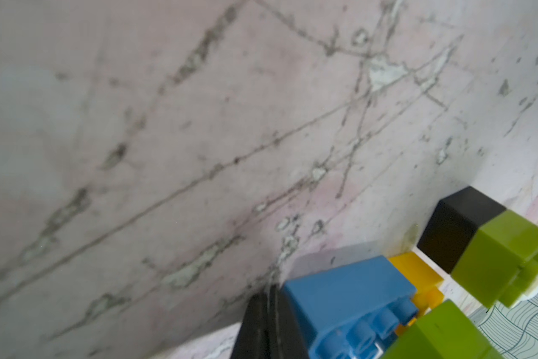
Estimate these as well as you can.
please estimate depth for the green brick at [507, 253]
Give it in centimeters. Looks like 12.1 centimeters.
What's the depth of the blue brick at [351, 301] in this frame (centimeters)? 10.0 centimeters from the camera.
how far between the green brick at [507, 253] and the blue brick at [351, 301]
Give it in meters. Roughly 0.076 meters in a straight line.
